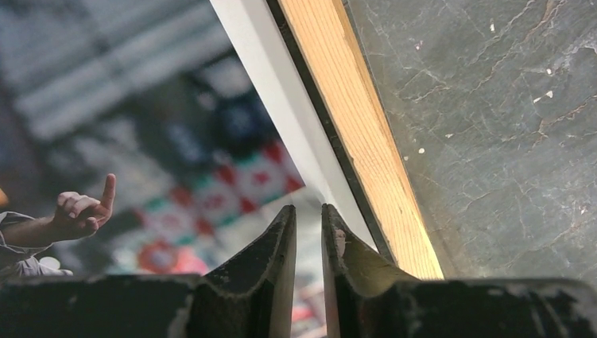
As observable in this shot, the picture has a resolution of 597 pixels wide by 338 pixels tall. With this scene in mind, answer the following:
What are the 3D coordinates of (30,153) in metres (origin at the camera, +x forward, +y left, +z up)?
(0.130, 0.099, 0.006)

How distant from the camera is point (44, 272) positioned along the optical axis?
0.153 metres

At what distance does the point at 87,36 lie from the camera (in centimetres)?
11.6

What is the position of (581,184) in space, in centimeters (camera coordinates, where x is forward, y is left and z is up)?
(16.8, -14.5, -0.8)

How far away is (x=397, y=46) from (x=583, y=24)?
3.11 inches

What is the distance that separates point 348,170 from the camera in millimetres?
143

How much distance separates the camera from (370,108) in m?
0.120

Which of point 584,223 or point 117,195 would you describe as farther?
point 584,223

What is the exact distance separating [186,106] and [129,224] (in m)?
0.058

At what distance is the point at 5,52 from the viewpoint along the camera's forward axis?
116 mm

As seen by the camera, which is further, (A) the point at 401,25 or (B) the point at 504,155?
(B) the point at 504,155

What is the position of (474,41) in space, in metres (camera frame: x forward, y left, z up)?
(0.133, -0.070, 0.051)

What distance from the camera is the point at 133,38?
0.117 m

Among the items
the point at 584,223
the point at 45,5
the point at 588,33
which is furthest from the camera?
the point at 584,223

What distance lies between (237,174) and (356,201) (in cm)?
5.3

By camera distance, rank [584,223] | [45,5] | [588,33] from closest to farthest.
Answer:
1. [45,5]
2. [588,33]
3. [584,223]

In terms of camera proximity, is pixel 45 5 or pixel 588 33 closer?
pixel 45 5

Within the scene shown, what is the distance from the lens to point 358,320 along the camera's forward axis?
47 millimetres

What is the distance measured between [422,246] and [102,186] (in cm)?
13.5

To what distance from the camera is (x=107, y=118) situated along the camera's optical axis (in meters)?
0.127

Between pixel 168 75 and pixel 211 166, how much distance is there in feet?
0.123

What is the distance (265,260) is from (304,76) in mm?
69

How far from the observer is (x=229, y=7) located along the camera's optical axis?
115mm
